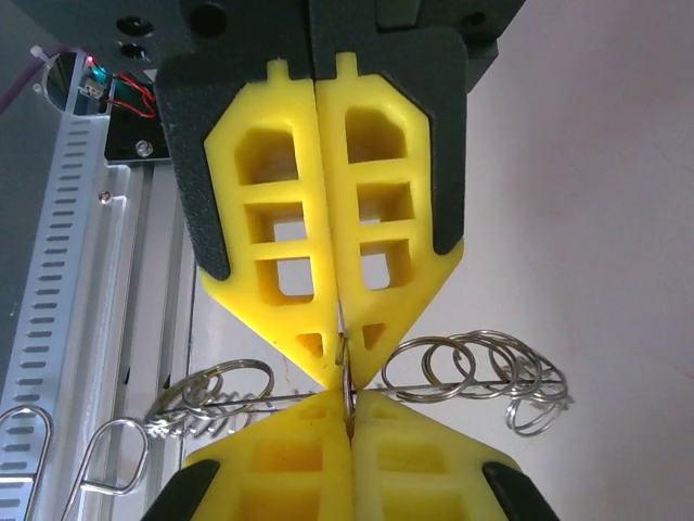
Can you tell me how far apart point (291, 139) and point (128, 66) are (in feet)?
0.140

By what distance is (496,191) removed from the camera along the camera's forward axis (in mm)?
338

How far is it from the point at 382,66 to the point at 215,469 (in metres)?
0.070

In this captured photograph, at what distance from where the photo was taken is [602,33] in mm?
387

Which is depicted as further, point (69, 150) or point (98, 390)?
point (69, 150)

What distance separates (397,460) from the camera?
0.235ft

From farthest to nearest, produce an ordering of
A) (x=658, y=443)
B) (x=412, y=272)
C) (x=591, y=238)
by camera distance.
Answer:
(x=591, y=238), (x=658, y=443), (x=412, y=272)

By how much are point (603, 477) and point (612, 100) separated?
0.298 m

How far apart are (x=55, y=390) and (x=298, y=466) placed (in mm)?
305

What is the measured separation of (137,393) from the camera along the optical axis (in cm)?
29.7

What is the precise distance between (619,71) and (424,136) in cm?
40.0

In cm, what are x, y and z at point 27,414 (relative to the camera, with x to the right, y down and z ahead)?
(-22.1, 10.7, 29.3)

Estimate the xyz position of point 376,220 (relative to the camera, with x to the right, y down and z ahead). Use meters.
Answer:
(0.007, -0.009, 0.096)

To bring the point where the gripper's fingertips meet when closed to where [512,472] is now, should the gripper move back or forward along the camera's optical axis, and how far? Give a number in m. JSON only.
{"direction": "back", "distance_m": 0.033}

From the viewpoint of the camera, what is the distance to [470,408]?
287 mm

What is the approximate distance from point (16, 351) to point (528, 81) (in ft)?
1.518

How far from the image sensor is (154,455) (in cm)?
28.3

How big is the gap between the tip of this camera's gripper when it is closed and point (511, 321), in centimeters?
24.2

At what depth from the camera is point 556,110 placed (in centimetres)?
36.1

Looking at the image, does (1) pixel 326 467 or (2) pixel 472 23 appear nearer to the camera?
(1) pixel 326 467

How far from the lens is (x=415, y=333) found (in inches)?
11.96

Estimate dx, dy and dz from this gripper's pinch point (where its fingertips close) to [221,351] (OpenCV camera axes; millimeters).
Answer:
(-90, 31, 211)

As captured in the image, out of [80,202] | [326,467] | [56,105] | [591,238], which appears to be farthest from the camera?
[56,105]

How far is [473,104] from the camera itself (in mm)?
366

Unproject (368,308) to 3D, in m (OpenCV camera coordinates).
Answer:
(0.005, 0.010, 0.087)

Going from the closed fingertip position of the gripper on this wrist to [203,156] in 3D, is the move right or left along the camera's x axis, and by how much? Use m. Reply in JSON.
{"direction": "left", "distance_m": 0.027}
